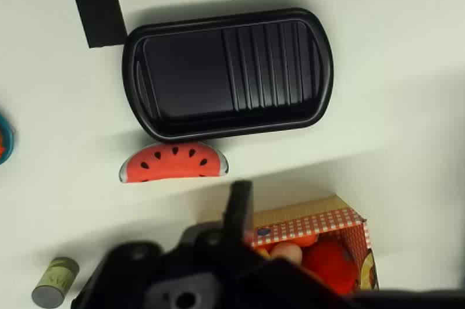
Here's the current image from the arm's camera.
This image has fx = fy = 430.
Is this statement true or false: the black rectangular ridged pan located at (183, 76) is smaller than the red wedge-shaped watermelon toy in real life?
false
Would a sleeve tailored to the red wedge-shaped watermelon toy be too loose on the black rectangular ridged pan located at (183, 76)?
no
